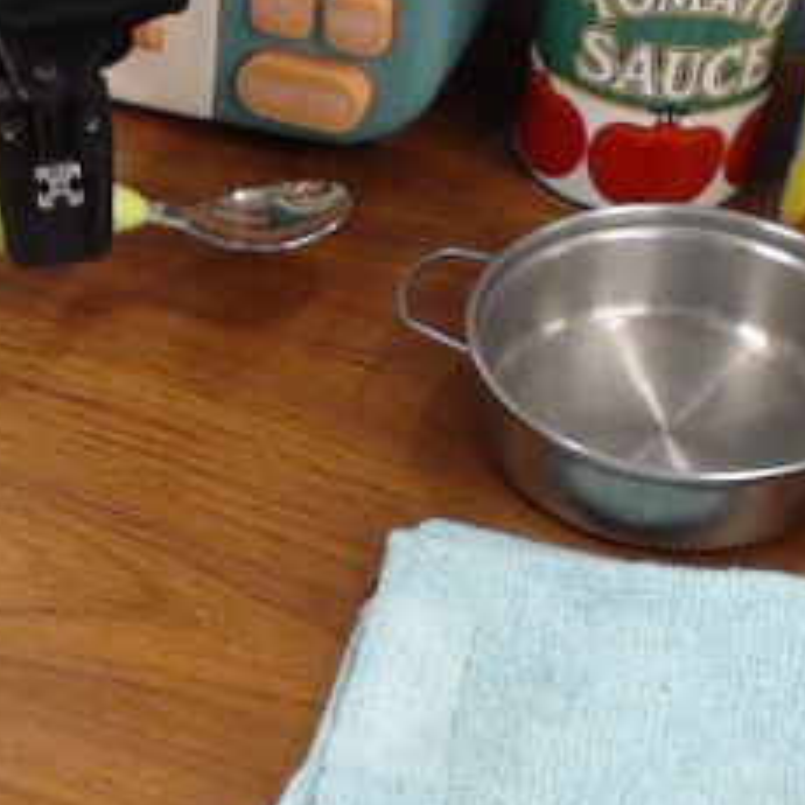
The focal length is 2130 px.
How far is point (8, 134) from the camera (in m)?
0.49
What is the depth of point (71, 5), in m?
0.49
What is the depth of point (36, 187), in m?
0.51
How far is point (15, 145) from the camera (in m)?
0.49
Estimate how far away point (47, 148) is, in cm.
47.5
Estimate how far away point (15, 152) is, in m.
0.49
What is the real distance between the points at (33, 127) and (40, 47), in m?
0.02
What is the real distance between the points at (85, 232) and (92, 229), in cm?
0.2
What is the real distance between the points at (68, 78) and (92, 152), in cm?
3.4
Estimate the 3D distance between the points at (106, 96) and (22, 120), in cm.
2.0
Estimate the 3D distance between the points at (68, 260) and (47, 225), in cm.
1.1
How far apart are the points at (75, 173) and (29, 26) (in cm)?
3.8
